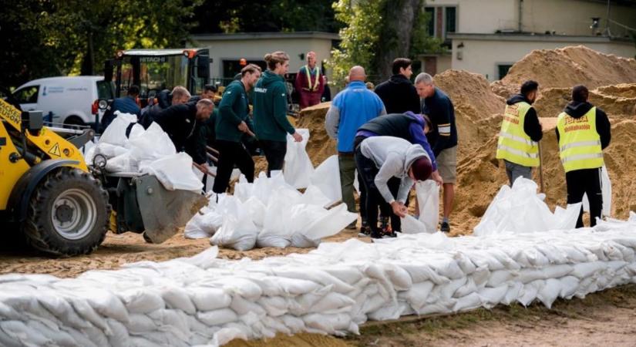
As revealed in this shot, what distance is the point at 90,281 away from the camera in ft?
20.7

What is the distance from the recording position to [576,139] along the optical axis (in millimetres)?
11836

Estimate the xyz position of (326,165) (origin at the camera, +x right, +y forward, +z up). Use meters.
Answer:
(0.09, 12.52, 0.09)

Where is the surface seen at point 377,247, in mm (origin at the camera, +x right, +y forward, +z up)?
(416, 8086, -521)

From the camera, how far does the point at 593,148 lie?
38.6 ft

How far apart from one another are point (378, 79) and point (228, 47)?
870 centimetres

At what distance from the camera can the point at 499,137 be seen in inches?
510

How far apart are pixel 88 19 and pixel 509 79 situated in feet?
57.4

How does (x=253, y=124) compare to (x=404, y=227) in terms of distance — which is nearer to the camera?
(x=404, y=227)

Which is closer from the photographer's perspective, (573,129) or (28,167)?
(28,167)

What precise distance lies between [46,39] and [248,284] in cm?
2637

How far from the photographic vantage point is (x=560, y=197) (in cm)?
1377

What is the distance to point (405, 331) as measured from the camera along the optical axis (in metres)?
7.50

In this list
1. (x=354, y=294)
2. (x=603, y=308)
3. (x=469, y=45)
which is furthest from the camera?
(x=469, y=45)

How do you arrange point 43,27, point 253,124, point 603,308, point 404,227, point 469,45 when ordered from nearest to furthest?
point 603,308, point 404,227, point 253,124, point 43,27, point 469,45

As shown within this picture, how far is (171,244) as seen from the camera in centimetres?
1105

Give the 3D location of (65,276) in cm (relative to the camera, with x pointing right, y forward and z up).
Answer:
(-188, 857, -76)

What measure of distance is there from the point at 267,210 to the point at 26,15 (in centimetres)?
2167

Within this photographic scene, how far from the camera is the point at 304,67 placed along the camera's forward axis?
19328mm

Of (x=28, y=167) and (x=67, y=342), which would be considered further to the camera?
(x=28, y=167)

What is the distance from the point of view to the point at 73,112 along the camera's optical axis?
97.6ft

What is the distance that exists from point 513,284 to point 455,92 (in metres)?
8.36

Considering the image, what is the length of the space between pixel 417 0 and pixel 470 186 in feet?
59.7
